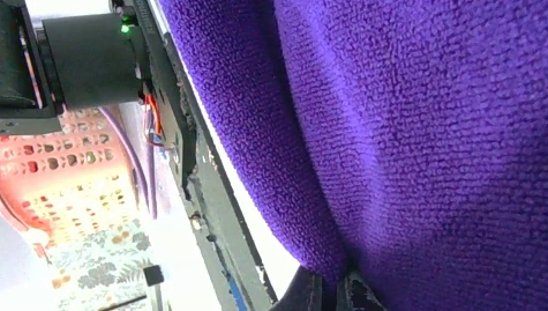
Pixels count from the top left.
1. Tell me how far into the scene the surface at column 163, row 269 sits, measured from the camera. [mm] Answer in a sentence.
The z-distance from the camera to the surface at column 163, row 269 is 745 mm.
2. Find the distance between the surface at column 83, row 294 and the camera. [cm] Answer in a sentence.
In camera coordinates, the surface at column 83, row 294 has a depth of 217.9 cm.
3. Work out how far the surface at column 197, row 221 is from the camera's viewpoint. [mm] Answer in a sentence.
In this image, the depth of the surface at column 197, row 221 is roughly 351 mm.
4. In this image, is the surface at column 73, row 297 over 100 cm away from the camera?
Yes.
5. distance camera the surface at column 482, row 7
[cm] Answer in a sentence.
The z-distance from the camera to the surface at column 482, row 7 is 7.1 cm.
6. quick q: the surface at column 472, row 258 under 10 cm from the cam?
Yes.
